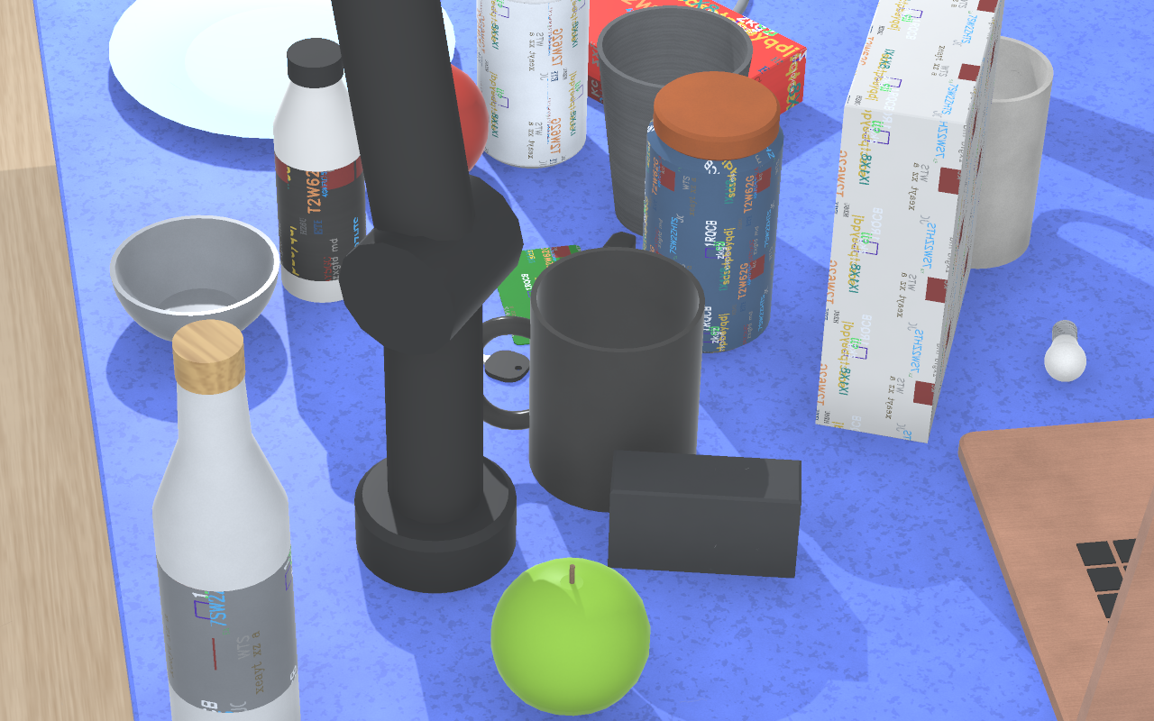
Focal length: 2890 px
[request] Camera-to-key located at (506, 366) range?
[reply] roughly 5 feet
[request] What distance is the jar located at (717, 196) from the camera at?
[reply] roughly 5 feet
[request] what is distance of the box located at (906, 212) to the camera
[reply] roughly 5 feet
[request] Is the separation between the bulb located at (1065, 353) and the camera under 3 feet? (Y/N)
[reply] N
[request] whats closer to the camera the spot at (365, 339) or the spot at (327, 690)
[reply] the spot at (327, 690)
